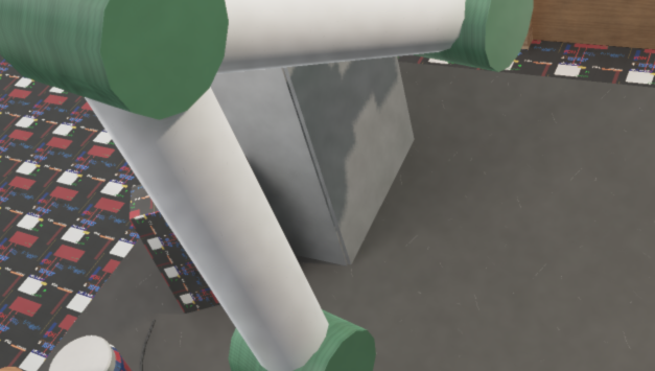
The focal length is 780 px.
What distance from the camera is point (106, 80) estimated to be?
0.41 metres

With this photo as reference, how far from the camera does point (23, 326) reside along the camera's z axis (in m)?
2.04

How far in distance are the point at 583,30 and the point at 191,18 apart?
6.705ft

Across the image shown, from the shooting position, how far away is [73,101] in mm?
2747

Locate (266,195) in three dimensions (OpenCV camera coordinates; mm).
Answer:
(-79, 14, 1013)

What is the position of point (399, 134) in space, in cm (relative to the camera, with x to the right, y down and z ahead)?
(10.5, -7.5, 114.4)

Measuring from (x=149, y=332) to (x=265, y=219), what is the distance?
52.3 centimetres

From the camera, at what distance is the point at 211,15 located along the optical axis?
462 millimetres

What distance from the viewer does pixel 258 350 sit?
69.0cm

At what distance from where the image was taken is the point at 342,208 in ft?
3.29

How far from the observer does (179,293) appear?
102.9 cm

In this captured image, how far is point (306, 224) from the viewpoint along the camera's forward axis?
102.3 cm

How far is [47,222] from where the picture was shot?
2313 millimetres

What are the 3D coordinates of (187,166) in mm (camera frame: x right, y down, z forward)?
(-92, -12, 512)

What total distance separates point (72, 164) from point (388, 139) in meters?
1.65
